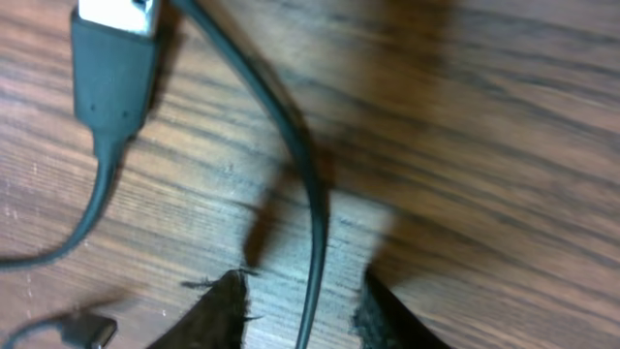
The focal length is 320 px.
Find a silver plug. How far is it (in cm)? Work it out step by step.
Position in the image: (126, 15)
Edge pixels: (81, 18), (157, 18)
Size in pixels = 157 - 81 = 76 px
Real size ≈ 1.6 cm
Distance = focal length × real size / size in pixels = 320 × 1.6 / 76 = 6.7 cm
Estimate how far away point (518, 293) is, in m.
0.085
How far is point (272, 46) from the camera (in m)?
0.065
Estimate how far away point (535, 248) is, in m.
0.077
